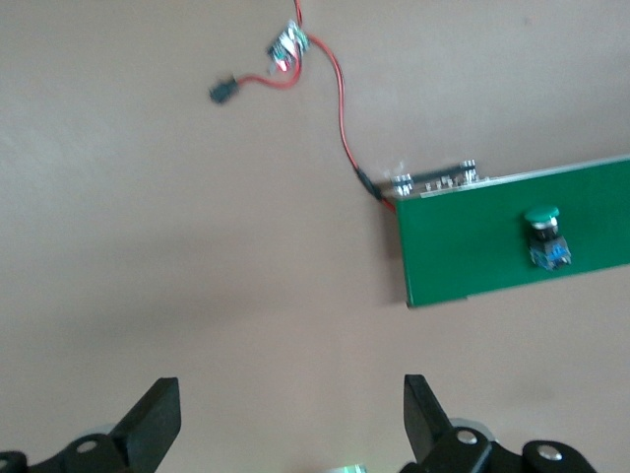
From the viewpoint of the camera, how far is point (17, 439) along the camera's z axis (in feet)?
1.959

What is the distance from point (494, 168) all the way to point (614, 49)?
0.731 ft

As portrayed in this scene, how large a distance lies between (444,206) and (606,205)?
0.718 ft

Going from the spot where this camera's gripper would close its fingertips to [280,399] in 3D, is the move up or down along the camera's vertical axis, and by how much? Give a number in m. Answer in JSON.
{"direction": "down", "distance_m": 0.194}

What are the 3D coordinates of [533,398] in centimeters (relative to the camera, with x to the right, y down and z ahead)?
(36.7, 27.0, 64.6)

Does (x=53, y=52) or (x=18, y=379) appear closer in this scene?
(x=53, y=52)

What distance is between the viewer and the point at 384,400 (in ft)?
2.059

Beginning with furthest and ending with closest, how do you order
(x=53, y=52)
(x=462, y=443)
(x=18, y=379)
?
(x=18, y=379) > (x=53, y=52) > (x=462, y=443)

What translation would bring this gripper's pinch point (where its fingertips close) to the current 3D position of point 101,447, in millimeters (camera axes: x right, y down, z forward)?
(-48, -6, -62)

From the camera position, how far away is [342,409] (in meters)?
0.626

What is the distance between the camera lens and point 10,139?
49.9 centimetres

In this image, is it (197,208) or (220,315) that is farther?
(220,315)

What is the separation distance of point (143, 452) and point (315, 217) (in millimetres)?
446

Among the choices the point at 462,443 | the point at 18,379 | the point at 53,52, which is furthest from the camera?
the point at 18,379

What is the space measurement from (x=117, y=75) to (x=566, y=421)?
35.06 inches

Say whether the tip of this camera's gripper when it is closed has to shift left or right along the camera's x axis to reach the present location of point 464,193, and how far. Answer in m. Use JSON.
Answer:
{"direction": "right", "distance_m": 0.196}

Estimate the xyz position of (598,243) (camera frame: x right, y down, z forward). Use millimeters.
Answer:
(377, 4, 507)

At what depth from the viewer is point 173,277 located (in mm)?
557

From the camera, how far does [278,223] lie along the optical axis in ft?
1.802

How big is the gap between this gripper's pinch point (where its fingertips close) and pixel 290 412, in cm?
50.7

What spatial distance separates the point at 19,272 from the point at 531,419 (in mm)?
847

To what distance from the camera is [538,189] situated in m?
0.489

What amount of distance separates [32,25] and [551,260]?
723mm

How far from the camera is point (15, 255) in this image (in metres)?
0.534

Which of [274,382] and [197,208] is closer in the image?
[197,208]

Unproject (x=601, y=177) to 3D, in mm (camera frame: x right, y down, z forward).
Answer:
(368, -81, 490)

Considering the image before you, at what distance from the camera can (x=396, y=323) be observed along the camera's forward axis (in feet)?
1.960
